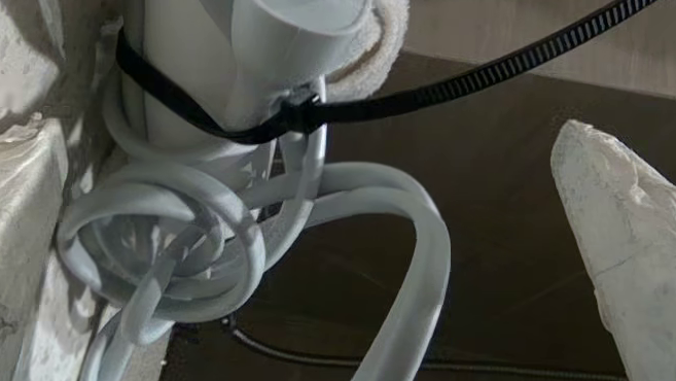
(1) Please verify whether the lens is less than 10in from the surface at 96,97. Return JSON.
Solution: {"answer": true}
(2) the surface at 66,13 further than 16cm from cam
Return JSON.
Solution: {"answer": false}
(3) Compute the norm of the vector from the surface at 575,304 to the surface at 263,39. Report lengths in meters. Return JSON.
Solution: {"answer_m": 0.671}
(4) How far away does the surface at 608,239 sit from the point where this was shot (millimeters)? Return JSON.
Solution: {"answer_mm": 110}
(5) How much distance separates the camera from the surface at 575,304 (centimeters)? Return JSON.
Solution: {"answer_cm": 70.8}
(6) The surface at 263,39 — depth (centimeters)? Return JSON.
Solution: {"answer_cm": 10.1}
